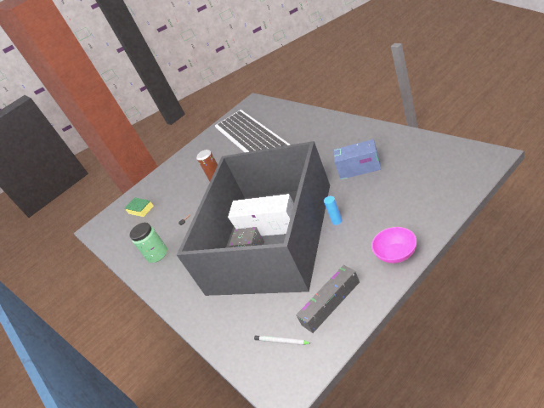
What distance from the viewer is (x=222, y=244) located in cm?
141.3

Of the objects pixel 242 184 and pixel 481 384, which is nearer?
pixel 242 184

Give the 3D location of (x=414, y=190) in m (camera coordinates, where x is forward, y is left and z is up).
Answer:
(1.333, -0.393, 0.036)

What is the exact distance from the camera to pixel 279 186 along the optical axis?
1.51m

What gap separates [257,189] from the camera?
60.68 inches

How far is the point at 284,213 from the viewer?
1313 mm

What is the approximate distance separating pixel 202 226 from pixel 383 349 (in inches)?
42.37

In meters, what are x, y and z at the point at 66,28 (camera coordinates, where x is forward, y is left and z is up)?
(2.271, 0.965, 0.825)

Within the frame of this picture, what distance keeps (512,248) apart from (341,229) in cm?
119.6

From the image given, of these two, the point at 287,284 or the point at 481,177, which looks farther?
the point at 481,177

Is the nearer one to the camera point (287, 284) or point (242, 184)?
point (287, 284)

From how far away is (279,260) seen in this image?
1140mm

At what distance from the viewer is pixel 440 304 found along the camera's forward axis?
80.76 inches

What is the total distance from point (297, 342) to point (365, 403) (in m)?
0.93

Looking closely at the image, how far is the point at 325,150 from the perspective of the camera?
1624 millimetres

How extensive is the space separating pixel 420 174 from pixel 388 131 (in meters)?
0.26

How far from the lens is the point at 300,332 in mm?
1122
